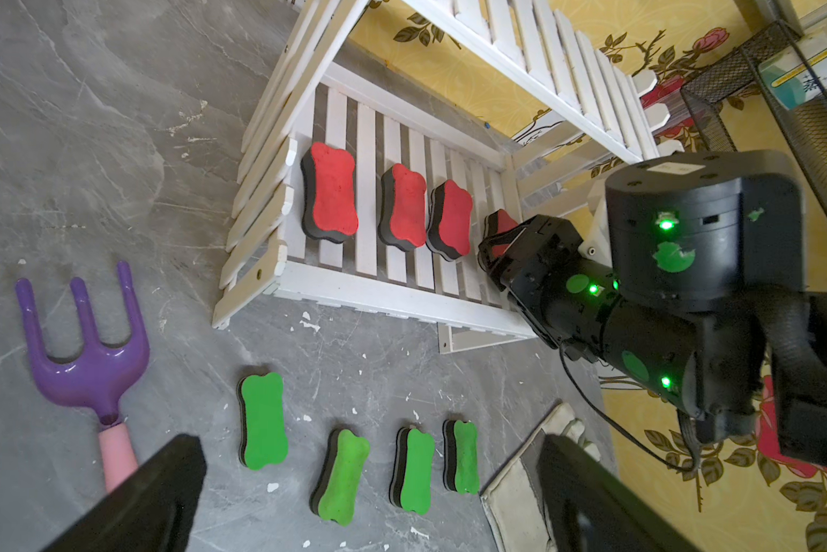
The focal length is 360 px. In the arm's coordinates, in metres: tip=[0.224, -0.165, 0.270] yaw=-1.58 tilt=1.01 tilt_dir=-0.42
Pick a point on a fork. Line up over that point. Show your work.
Fork: pixel (83, 365)
Where the gripper would land: (194, 434)
Gap right in the image ≈ -0.085 m
Gap up in the image ≈ 0.045 m
Image right, in the arm's axes = (cos(yaw), sin(yaw)) = (cos(-1.58), sin(-1.58)) = (-0.009, -1.000)
Image up, in the arm's axes = (-sin(yaw), cos(yaw)) = (1.000, -0.009)
Move = gap right × image right + gap up × image up = -0.085 × (-0.009, -1.000) + 0.045 × (1.000, -0.009) = (0.046, 0.085) m
New position = tip + move = (0.224, -0.165) + (0.046, 0.085) = (0.270, -0.080) m
Length of the move = √(0.046² + 0.085²) = 0.097 m
Lined up already (within 0.02 m)? 0.097 ≥ 0.02, so no
